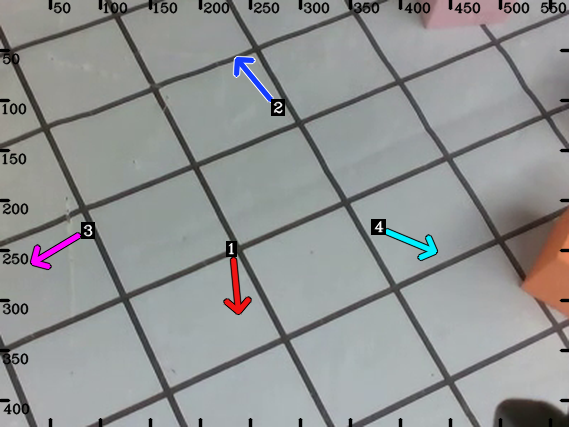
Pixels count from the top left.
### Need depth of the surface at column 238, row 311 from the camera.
12.8 inches

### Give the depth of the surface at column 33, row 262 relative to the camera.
12.8 inches

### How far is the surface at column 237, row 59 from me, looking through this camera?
14.7 inches

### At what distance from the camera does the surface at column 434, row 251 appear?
13.6 inches

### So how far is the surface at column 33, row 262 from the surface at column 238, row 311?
3.2 inches

